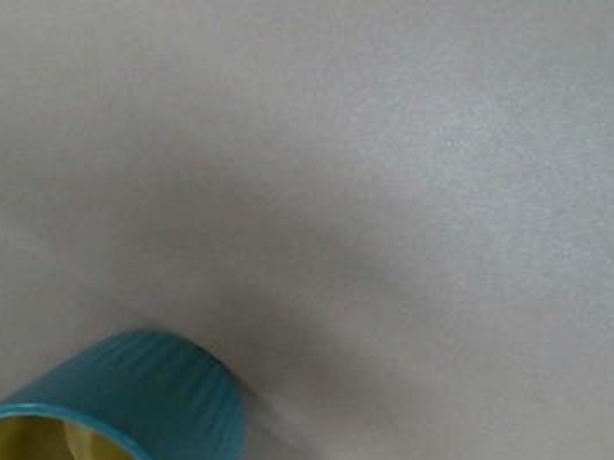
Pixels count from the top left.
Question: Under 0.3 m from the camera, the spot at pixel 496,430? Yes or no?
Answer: Yes

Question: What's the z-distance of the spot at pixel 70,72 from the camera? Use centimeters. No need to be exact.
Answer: The distance between the lens and the spot at pixel 70,72 is 25 cm.

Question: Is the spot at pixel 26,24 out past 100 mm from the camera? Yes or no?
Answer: Yes

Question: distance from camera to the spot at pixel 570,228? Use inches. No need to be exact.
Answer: The depth of the spot at pixel 570,228 is 9 in.

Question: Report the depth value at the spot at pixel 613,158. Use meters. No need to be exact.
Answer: The spot at pixel 613,158 sits 0.23 m from the camera.

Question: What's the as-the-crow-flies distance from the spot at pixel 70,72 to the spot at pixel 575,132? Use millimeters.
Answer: Taking depth into account, the spot at pixel 70,72 and the spot at pixel 575,132 are 181 mm apart.

